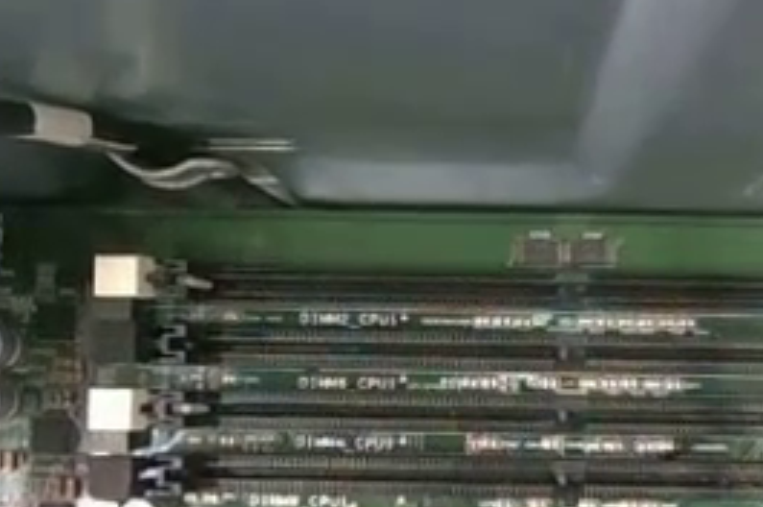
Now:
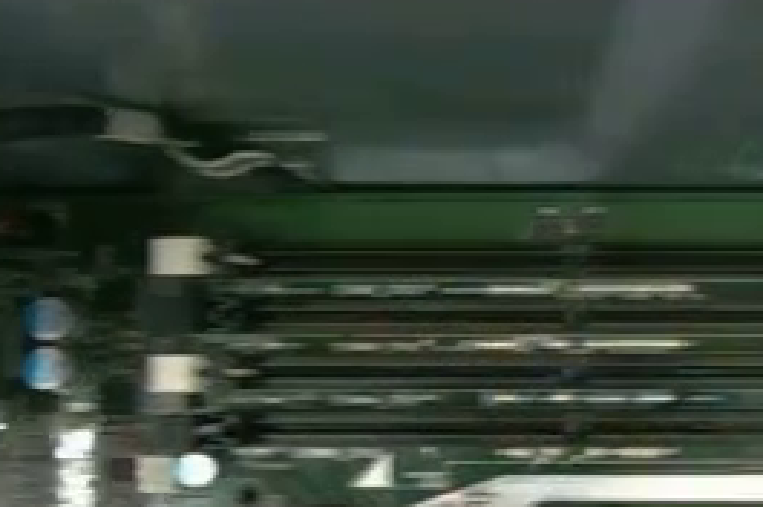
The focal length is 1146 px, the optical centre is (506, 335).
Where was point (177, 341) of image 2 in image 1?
[120, 372]
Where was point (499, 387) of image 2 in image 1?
[482, 430]
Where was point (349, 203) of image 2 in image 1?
[319, 221]
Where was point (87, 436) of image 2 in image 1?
[17, 477]
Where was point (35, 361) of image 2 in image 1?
out of view
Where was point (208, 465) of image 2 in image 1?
out of view
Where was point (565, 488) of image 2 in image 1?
out of view
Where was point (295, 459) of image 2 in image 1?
out of view
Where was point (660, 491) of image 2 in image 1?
out of view
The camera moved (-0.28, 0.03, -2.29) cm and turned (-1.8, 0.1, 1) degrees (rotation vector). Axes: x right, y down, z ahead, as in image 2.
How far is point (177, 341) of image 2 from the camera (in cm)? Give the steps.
In image 1: (120, 372)
Lens distortion: small
Corrected for the turn = (120, 372) rotated by (1.8, -0.1, -1) degrees = (118, 343)
Parallax in x = 118 - 177 = -59 px
Pixels from centre = 118 - 506 = -388 px
Depth = (focal length × move right - pixels from centre × move ahead) / parallax = (1146 × (-0.28) - (-388) × (-2.29)) / (-59) = (-320.88 - 888.52) / (-59) = -1209.4 / (-59) = 20.5 cm
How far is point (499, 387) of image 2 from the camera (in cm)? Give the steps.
In image 1: (482, 430)
Lens distortion: small
Corrected for the turn = (482, 430) rotated by (1.8, -0.1, -1) degrees = (481, 394)
Parallax in x = 481 - 499 = -18 px
Pixels from centre = 481 - 506 = -25 px
Depth = (focal length × move right - pixels from centre × move ahead) / parallax = (1146 × (-0.28) - (-25) × (-2.29)) / (-18) = (-320.88 - 57.25) / (-18) = -378.13 / (-18) = 21.0 cm
